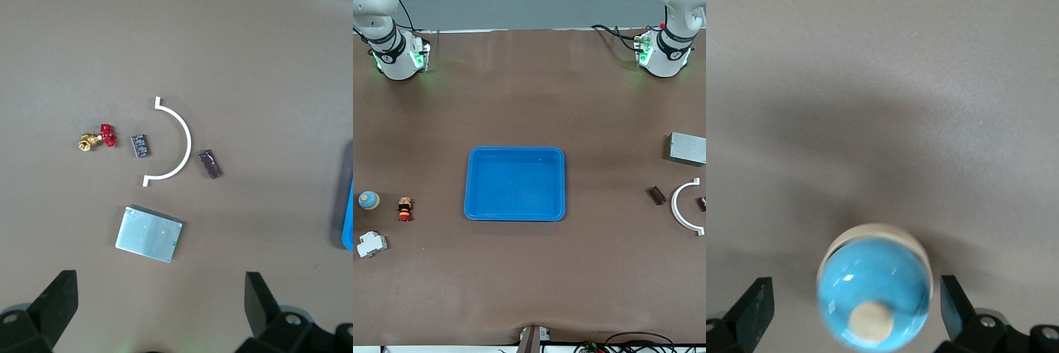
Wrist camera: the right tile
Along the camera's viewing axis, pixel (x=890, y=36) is 0.14 m out.
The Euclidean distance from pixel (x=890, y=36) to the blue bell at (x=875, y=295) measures 0.12 m.
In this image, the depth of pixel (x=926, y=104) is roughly 0.15 m.
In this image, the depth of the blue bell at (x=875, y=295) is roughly 0.12 m.
